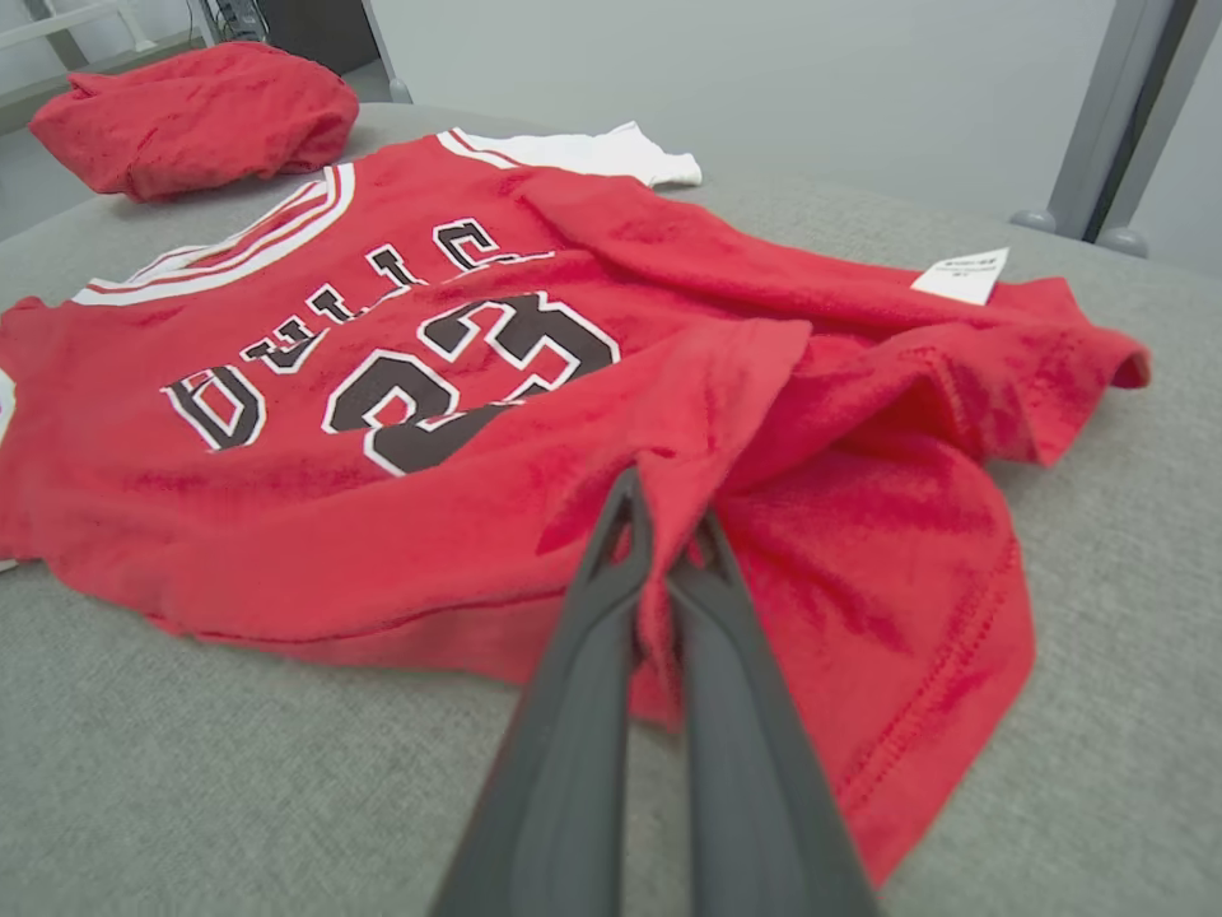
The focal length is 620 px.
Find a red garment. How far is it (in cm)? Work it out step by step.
Pixel: (234, 112)
Opposite edges: (47, 148), (351, 91)
Apparent span = sqrt((351 - 47)^2 + (148 - 91)^2) = 309 px
Actual span: about 18.0 cm
Distance = focal length * actual span / apparent span = 620 * 18.0 / 309 = 36.1 cm
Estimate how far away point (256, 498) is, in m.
0.188
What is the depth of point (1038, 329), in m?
0.169
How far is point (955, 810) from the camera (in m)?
0.122
